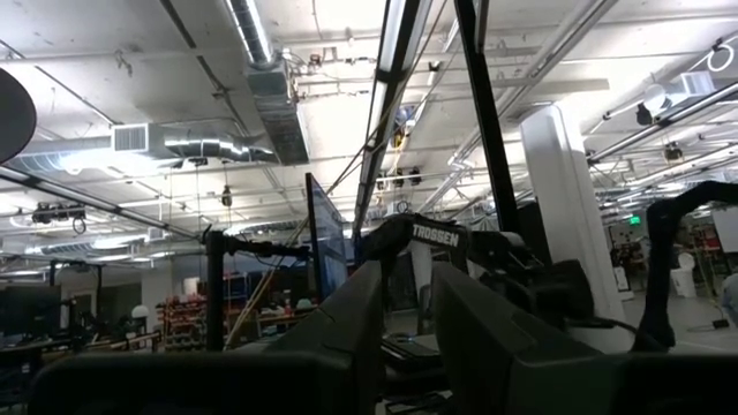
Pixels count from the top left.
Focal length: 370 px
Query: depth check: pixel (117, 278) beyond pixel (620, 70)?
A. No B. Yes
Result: B
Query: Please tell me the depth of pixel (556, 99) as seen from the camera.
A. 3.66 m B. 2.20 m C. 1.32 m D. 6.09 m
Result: A
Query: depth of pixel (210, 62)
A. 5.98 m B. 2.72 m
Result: B
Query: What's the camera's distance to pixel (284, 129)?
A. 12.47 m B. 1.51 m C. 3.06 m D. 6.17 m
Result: C
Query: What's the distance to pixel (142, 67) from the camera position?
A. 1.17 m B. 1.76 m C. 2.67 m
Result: C
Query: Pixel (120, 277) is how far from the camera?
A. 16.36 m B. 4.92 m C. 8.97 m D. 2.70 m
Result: B
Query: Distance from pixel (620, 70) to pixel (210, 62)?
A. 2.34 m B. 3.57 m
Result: B
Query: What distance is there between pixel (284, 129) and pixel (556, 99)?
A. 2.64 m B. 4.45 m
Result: A
